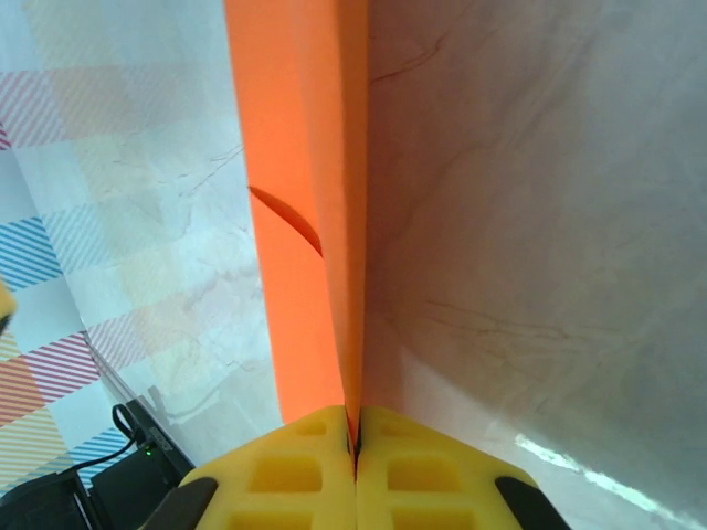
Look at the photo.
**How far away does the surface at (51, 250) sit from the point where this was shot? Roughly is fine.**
58 centimeters

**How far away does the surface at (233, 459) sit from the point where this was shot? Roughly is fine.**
7 centimeters

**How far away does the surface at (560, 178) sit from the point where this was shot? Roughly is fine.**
7 centimeters

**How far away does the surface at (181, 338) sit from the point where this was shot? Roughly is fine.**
26 centimeters

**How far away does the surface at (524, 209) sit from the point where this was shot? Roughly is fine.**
7 centimeters

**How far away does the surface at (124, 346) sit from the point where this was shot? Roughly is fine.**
41 centimeters

